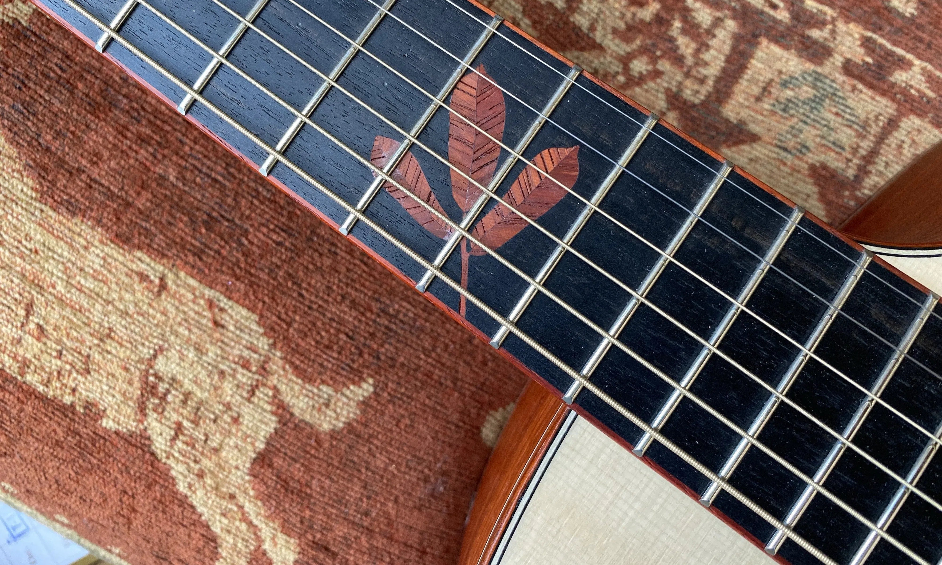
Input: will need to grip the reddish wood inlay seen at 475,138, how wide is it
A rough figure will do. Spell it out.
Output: Ten millimetres.
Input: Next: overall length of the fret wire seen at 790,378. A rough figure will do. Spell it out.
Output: Fifty-six millimetres.
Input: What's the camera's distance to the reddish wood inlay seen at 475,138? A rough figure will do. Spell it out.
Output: One hundred forty-one millimetres.
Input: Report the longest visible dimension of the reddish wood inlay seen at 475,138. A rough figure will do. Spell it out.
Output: Twenty-eight millimetres.
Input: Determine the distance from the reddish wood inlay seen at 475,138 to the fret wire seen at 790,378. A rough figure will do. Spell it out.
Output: Seventy-four millimetres.
